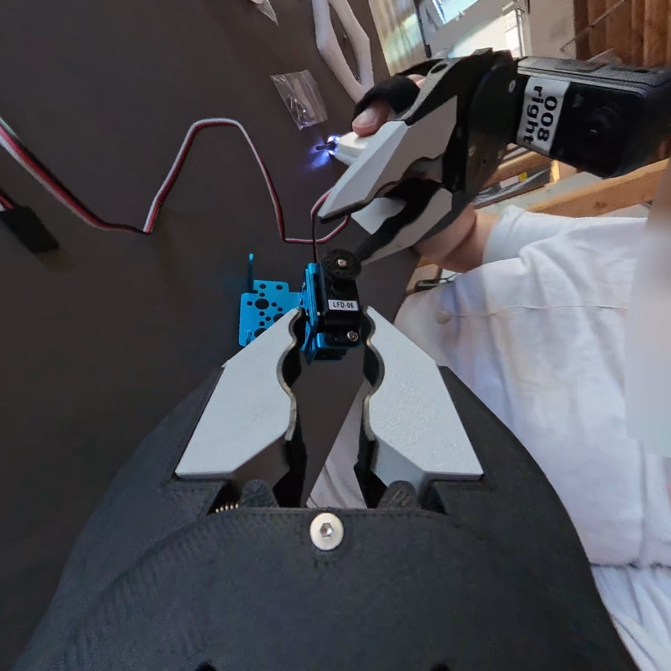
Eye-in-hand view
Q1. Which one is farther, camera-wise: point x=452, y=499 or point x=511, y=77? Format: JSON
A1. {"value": "point x=511, y=77"}

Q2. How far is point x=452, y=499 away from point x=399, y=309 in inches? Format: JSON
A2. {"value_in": 13.7}

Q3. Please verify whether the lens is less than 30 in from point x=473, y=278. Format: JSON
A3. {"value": true}

